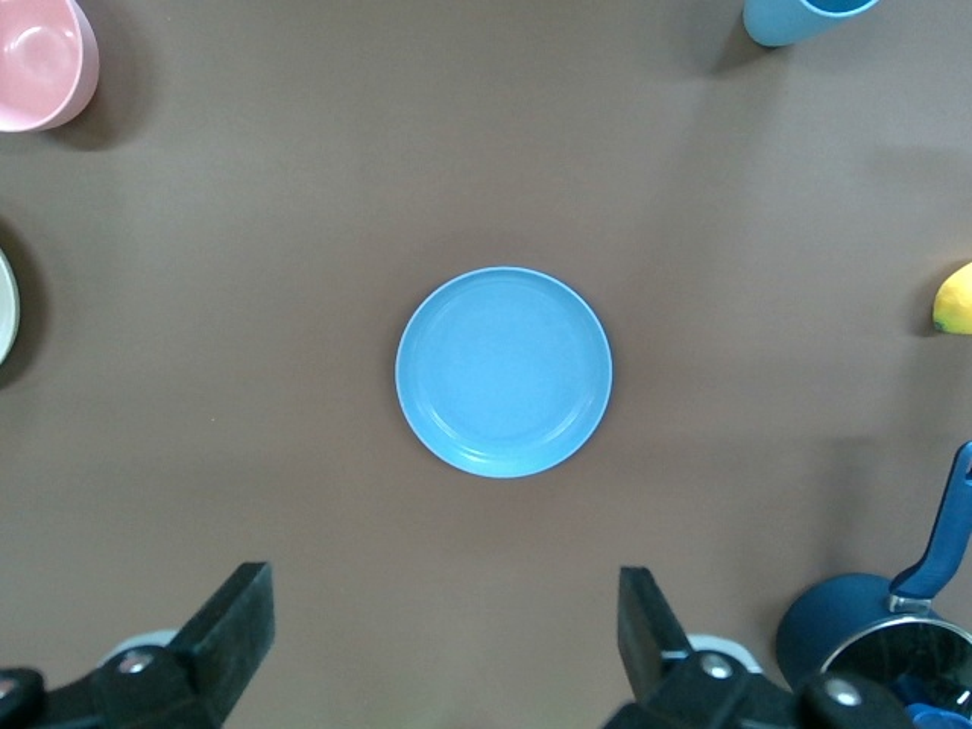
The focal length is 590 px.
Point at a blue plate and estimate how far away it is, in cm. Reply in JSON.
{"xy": [503, 372], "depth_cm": 55.4}
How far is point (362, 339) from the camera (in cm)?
55.6
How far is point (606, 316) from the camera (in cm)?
54.9
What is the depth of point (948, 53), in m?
0.50
